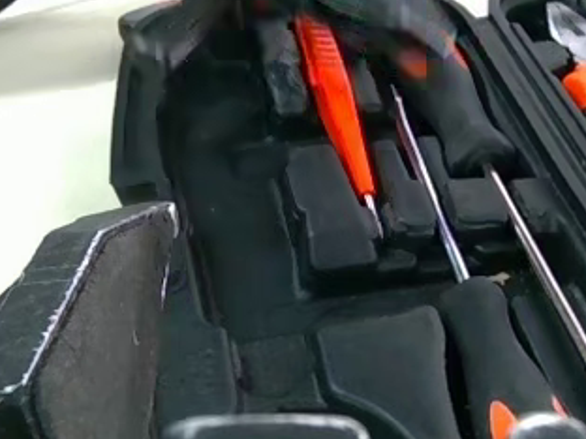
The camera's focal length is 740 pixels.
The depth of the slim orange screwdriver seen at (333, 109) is 10.2 inches.
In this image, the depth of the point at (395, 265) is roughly 8.9 inches.
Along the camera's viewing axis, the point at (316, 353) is 7.7 inches out.
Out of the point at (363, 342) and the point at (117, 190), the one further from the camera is the point at (117, 190).
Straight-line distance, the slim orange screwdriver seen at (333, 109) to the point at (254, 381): 4.2 inches.
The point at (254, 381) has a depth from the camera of 7.7 inches.
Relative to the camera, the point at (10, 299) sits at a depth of 2.7 inches.
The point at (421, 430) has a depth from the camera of 7.0 inches.
